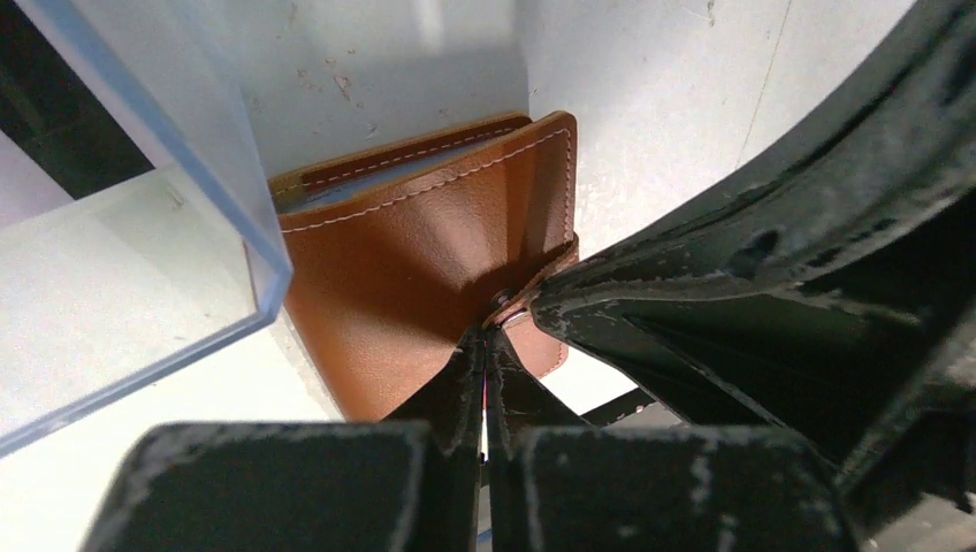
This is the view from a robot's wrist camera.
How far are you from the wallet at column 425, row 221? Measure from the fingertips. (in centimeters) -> It measures 4.8 centimeters.
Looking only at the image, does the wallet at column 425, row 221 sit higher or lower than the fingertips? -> In the image, the wallet at column 425, row 221 appears higher than the fingertips.
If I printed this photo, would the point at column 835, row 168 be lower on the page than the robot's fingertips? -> No.
